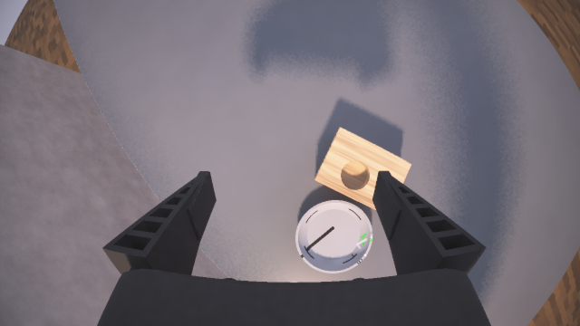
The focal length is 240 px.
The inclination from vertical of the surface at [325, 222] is 90 degrees.
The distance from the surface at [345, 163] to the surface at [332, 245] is 84 mm.
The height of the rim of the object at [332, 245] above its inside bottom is 10 mm.
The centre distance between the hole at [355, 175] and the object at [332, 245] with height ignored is 60 mm.
